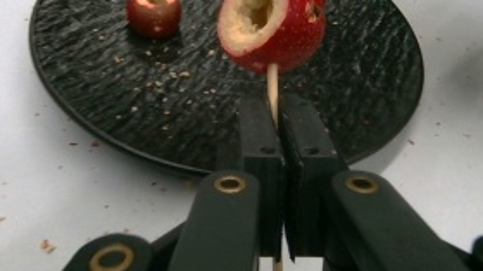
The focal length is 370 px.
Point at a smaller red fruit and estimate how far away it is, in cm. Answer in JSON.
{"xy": [154, 9], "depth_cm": 19.4}
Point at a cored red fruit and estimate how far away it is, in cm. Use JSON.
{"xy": [273, 18], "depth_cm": 8.7}
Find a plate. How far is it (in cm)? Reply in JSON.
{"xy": [349, 69], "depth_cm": 20.4}
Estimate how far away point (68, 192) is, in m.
0.151
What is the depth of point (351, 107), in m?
0.180
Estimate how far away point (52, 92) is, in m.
0.154
